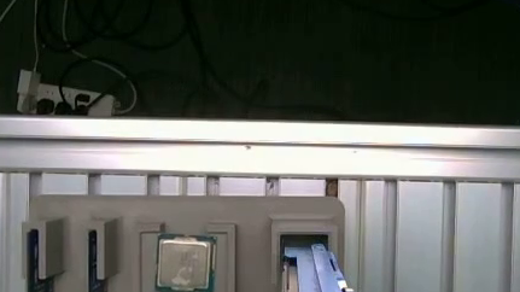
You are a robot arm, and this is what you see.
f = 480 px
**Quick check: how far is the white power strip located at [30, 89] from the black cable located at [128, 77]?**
233 millimetres

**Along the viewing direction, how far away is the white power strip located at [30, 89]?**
1128 millimetres

